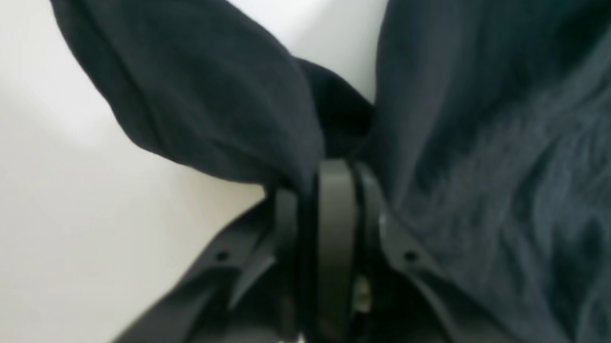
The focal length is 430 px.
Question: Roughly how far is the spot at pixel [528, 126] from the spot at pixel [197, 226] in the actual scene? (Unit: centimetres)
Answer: about 14.5 cm

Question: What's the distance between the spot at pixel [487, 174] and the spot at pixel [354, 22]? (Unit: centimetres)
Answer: about 8.6 cm

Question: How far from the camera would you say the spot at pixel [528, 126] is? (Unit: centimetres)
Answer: about 17.6 cm

